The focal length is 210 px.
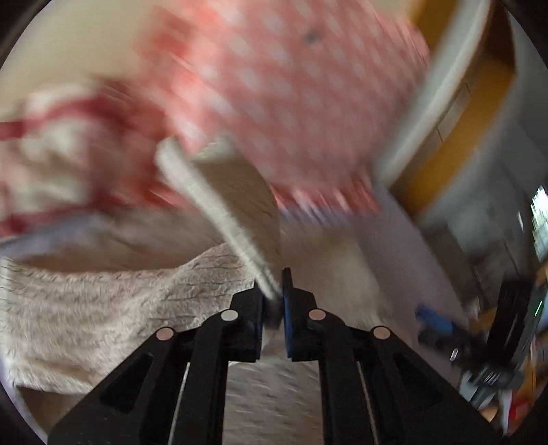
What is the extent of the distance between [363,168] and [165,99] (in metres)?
0.37

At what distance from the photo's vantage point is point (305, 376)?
170 mm

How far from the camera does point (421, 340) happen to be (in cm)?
24.6

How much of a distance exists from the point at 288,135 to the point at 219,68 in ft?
0.40

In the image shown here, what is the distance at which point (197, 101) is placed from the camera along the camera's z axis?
0.667 ft

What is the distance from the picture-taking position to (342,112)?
0.26 metres

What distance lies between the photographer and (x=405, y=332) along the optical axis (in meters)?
0.25

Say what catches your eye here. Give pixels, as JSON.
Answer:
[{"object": "red checked pillow", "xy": [51, 154]}]

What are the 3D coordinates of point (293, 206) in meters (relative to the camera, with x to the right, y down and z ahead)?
(0.033, -0.029, 0.336)

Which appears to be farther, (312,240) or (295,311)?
(312,240)

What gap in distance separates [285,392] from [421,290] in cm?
33.7

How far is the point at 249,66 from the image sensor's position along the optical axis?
18.1cm

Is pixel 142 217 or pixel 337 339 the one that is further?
pixel 142 217

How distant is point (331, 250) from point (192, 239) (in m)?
0.19

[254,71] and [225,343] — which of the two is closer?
[225,343]

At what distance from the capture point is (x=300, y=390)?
158 millimetres

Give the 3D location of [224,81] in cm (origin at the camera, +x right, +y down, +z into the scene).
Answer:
(-5.4, -15.9, 19.1)

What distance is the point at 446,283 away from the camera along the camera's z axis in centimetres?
38.3
